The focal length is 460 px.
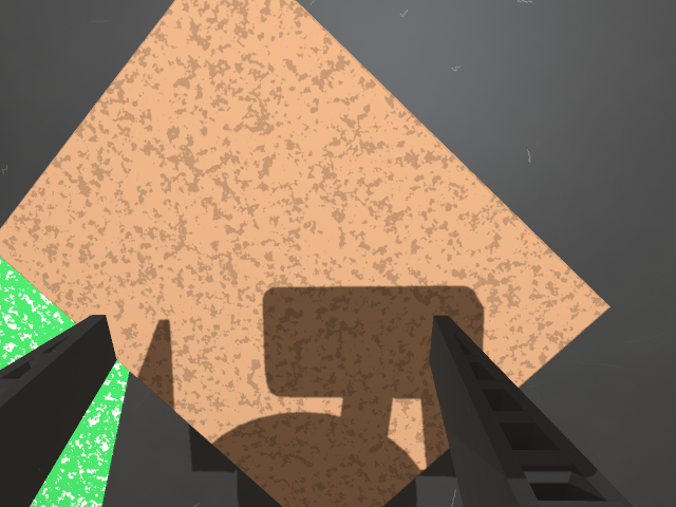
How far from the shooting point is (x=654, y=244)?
0.755 feet

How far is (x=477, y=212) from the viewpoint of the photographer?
0.145 meters

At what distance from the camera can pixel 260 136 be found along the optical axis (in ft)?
0.482

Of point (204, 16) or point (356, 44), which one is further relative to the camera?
point (356, 44)

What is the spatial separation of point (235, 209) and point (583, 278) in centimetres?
18.4

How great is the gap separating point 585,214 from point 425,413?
5.54 inches

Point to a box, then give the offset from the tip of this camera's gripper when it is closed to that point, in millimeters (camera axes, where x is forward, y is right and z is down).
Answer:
[286,251], offset (35, 0, -22)

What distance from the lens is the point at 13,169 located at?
0.251 meters

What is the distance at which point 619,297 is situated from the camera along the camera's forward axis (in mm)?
236

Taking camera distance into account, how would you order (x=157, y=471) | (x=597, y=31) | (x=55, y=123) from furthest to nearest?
1. (x=157, y=471)
2. (x=55, y=123)
3. (x=597, y=31)

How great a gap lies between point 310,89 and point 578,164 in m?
0.153

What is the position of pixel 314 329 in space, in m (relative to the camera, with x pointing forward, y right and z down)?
(0.156, -0.008, 0.026)

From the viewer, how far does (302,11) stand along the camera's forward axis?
5.49 inches

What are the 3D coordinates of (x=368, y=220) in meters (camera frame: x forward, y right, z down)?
(0.149, 0.010, -0.011)

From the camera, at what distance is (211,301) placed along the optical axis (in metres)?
0.158

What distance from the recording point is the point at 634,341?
0.239 meters

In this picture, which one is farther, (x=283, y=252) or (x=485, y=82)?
(x=485, y=82)

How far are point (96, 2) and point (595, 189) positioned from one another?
0.881 ft
